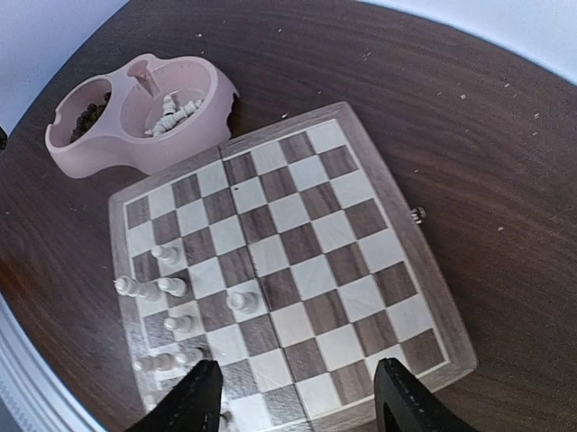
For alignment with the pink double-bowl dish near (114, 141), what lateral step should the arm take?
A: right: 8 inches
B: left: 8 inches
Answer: B: left: 8 inches
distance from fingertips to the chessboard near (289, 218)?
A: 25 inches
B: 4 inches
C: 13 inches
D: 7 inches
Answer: D: 7 inches
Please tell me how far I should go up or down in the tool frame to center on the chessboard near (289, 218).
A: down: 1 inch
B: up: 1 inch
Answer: A: down: 1 inch
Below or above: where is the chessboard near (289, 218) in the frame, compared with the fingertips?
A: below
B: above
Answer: B: above
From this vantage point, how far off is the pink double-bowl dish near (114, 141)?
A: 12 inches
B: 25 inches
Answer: A: 12 inches
